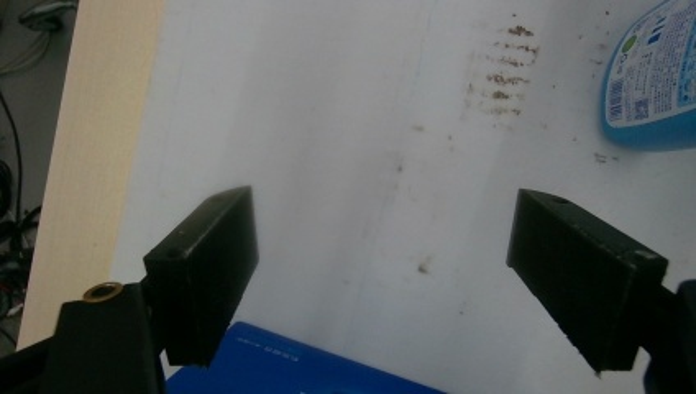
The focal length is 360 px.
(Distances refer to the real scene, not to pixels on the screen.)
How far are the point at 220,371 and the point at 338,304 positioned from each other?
0.09m

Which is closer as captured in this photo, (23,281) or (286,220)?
(286,220)

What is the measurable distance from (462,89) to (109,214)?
1.031 ft

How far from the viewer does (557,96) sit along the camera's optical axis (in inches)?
9.58

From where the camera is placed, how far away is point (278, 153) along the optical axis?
0.27 meters

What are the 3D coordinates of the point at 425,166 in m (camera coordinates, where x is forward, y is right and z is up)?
(0.258, 0.056, 0.022)

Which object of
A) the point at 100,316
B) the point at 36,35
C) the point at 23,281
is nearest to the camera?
the point at 100,316

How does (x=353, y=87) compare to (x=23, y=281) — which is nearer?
(x=353, y=87)

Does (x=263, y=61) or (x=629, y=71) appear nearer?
(x=629, y=71)

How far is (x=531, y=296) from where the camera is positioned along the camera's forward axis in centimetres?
25.4

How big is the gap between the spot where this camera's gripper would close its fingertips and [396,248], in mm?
156

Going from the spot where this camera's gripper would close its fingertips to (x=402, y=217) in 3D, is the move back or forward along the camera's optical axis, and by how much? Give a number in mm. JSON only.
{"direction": "forward", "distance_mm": 148}

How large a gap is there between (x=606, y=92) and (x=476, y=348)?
7.71 inches

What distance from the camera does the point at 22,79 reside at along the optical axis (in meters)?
1.18

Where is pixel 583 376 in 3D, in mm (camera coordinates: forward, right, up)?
(252, 168, -128)

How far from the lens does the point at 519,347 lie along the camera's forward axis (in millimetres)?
257

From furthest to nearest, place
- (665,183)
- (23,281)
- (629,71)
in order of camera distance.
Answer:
(23,281)
(665,183)
(629,71)

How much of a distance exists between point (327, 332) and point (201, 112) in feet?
0.65

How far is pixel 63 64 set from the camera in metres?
1.15

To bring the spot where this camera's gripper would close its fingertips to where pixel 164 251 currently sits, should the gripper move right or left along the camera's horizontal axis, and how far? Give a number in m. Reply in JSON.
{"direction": "left", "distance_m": 0.046}

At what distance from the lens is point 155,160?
0.28 meters

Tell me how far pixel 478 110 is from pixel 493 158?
35 millimetres

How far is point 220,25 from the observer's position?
271 millimetres

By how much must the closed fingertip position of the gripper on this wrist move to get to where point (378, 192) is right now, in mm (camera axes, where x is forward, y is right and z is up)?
(150, 12, 11)

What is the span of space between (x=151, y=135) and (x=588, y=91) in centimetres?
32.5

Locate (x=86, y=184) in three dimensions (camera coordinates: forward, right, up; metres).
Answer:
(0.318, -0.236, 0.011)

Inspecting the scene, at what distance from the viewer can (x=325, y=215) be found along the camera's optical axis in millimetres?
269
